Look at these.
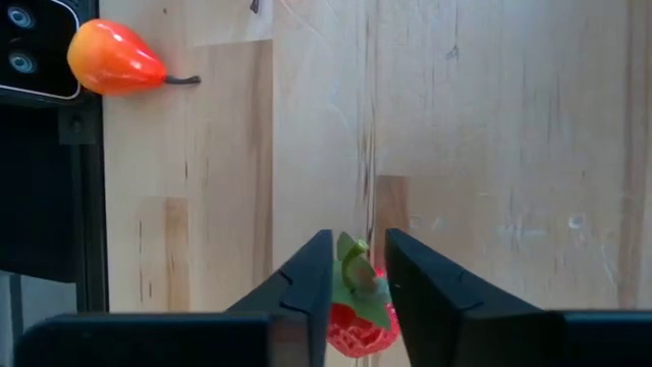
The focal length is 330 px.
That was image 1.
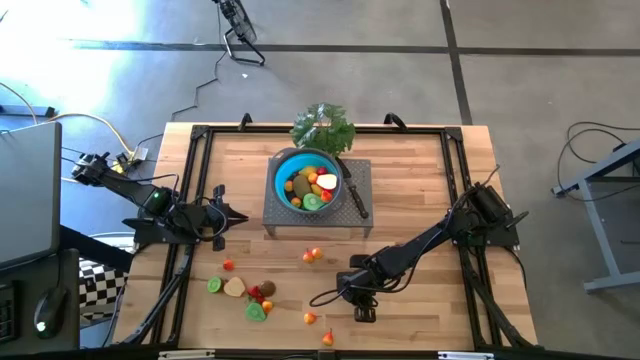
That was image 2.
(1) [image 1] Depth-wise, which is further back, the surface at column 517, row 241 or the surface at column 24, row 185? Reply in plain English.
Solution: The farther one is the surface at column 24, row 185.
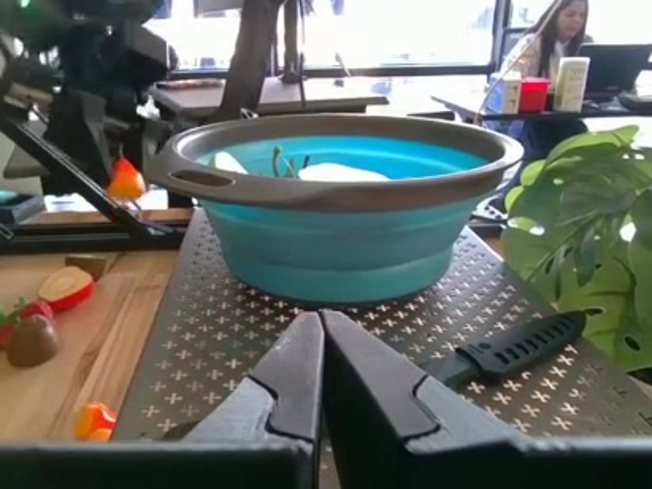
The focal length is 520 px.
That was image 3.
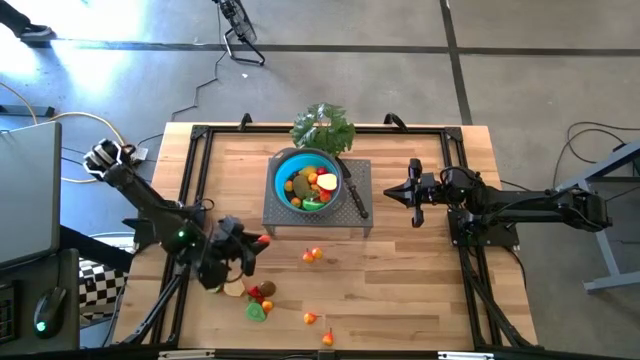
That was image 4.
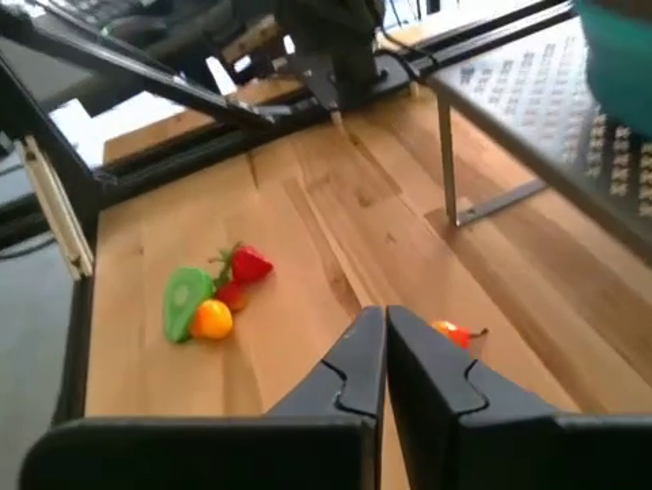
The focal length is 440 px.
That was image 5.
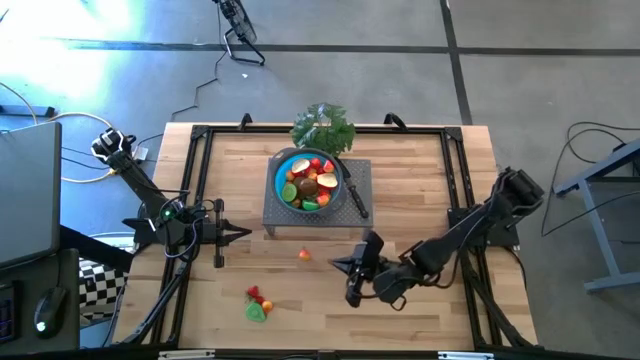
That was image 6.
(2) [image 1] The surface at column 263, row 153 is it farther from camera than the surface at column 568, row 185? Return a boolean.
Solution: True
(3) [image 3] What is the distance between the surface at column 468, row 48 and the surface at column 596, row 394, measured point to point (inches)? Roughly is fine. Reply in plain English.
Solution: 144 inches or so.
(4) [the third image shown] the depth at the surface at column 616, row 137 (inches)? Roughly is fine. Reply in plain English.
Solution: About 12 inches from the camera.
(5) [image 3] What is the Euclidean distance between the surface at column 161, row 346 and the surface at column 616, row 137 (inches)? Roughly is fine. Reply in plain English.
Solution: approx 11 inches
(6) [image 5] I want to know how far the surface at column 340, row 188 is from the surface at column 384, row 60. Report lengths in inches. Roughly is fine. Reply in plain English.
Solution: Roughly 9 inches in a straight line.
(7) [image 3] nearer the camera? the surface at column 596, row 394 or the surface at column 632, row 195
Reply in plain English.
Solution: The surface at column 596, row 394.
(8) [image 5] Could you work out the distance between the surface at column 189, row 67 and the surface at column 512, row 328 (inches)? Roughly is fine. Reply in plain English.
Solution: Around 27 inches.
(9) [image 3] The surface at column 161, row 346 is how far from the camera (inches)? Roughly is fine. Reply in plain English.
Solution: Around 10 inches.
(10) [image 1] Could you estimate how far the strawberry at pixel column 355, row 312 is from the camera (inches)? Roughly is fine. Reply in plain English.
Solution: Around 4 inches.
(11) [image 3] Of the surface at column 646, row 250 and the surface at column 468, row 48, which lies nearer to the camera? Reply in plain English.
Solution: The surface at column 646, row 250 is the nearer one.
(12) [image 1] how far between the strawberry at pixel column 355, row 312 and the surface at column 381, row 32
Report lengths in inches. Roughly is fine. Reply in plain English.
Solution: I'd say 4 inches.
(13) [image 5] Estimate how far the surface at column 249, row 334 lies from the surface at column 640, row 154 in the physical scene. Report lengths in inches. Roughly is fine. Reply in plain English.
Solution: I get 11 inches.
